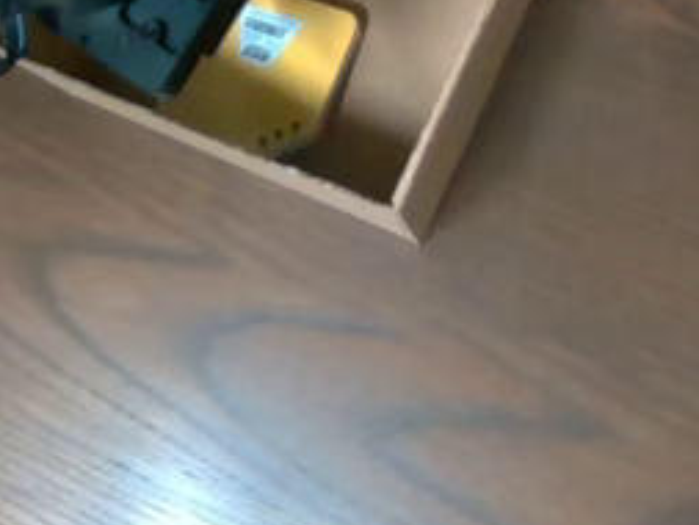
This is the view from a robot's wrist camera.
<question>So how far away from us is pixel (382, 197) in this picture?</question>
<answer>About 43.0 cm</answer>
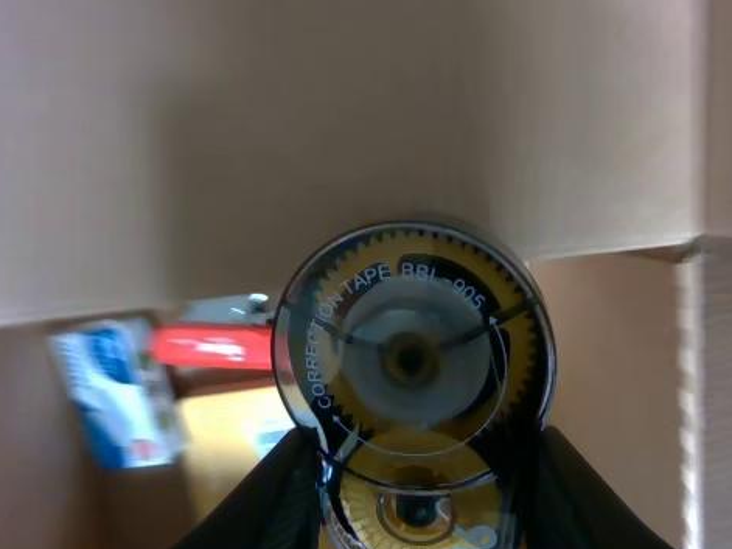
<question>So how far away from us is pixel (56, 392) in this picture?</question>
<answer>About 19.9 cm</answer>
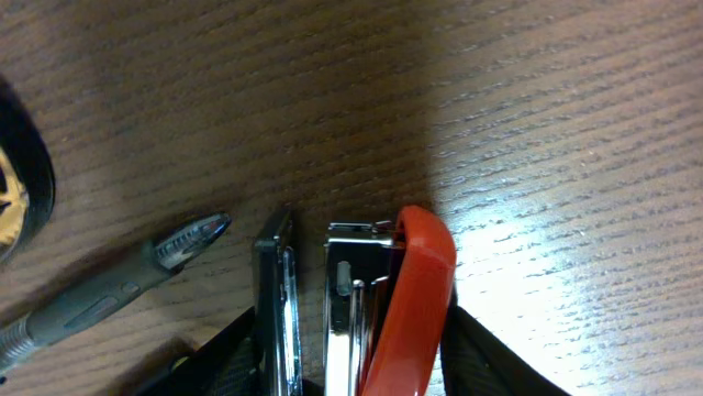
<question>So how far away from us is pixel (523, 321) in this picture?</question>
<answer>About 9.5 cm</answer>
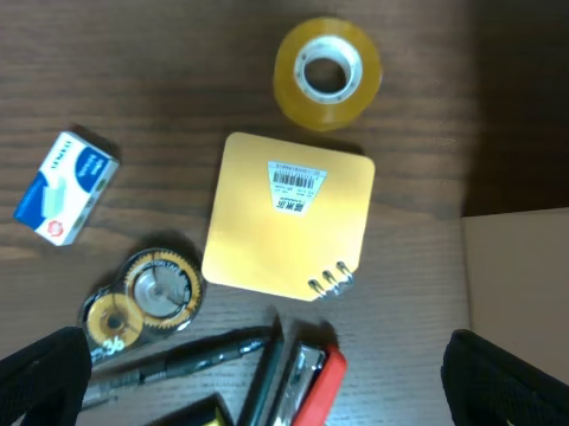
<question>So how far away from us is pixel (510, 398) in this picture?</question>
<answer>About 7.3 cm</answer>
